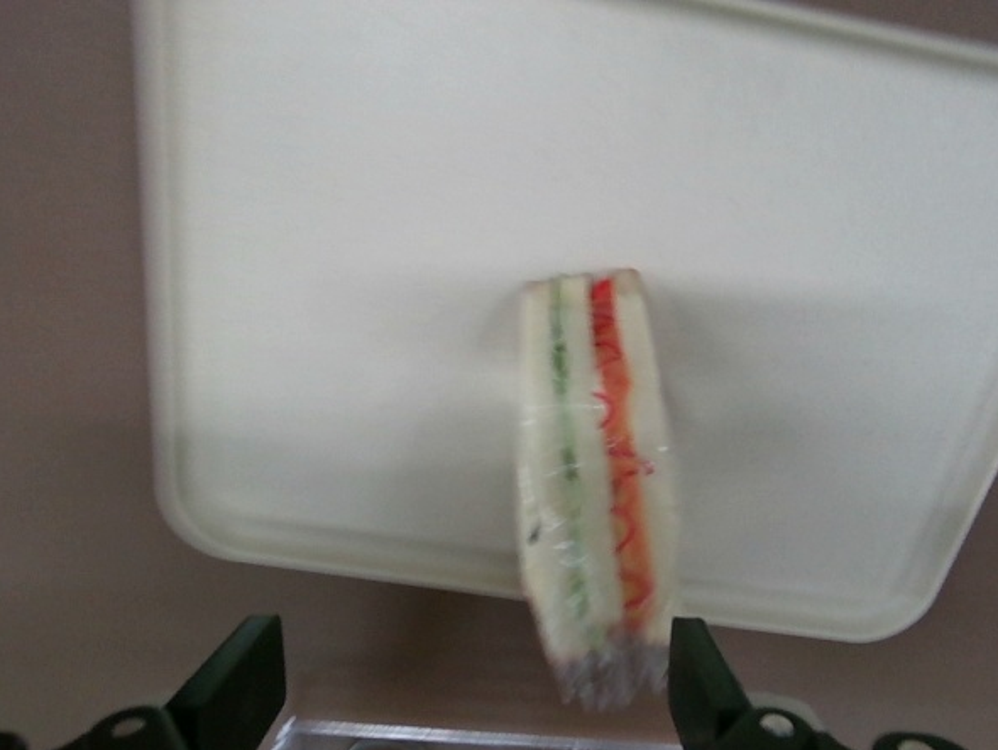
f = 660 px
To center the gripper on the sandwich, go left or right? Answer: right
Report the distance the sandwich lies ahead of the fingertips along the gripper's heading. Report lengths in cm. No need to be exact. Number only. Answer: 6
How far must you still advance to be level with the cream tray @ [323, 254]? Report lengths in cm. No need to be exact. Number only. Answer: 13
